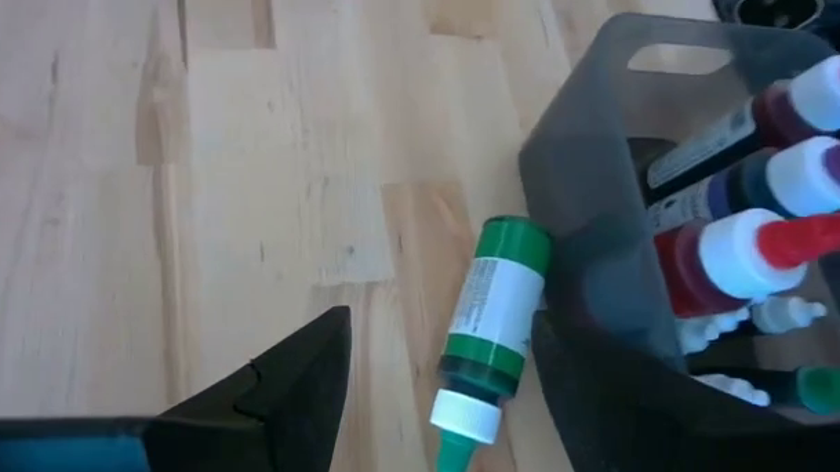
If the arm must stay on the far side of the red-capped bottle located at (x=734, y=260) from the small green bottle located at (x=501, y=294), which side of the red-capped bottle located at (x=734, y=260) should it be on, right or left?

right

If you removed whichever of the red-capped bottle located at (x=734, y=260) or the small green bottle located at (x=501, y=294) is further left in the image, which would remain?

the red-capped bottle

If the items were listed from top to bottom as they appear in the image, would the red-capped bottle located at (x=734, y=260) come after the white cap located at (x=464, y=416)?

no

